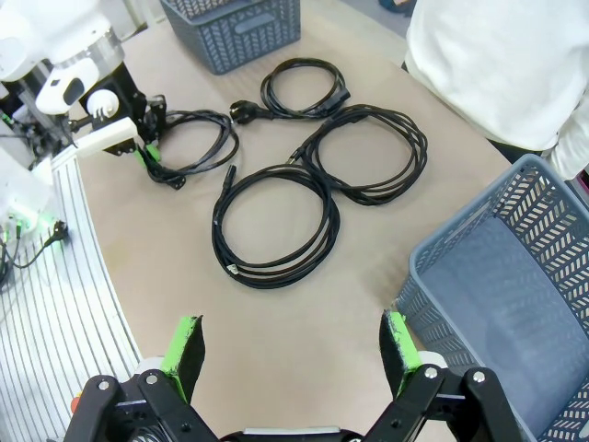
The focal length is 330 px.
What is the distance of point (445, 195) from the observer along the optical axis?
431mm

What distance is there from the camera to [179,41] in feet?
2.155

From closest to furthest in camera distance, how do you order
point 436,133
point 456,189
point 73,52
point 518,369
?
point 73,52 → point 518,369 → point 456,189 → point 436,133

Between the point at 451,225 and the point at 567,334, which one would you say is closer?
the point at 451,225

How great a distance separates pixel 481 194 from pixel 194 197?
0.372 metres

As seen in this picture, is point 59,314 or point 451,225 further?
point 59,314

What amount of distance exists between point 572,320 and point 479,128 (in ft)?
1.107

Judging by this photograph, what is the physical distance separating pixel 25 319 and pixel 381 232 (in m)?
0.754

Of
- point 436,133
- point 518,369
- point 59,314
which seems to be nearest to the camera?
point 518,369

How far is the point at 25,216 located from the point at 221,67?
0.575 m

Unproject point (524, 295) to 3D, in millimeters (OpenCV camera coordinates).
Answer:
(297, 86, 353)

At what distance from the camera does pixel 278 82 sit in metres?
0.556

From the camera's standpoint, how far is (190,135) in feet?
1.706

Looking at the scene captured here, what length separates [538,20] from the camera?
28.5cm

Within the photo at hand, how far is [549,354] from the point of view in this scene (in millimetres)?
315

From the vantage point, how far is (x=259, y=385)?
0.351 metres

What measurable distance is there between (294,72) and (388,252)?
1.222 feet

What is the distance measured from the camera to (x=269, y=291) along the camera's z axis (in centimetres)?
39.9

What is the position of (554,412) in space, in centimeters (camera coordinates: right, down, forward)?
(33.1, 23.4, 28.0)

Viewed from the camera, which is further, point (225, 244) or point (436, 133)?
point (436, 133)

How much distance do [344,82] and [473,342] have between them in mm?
448

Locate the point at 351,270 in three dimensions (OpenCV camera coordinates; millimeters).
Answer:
(70, 50, 400)

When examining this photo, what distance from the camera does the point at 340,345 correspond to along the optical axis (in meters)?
0.363
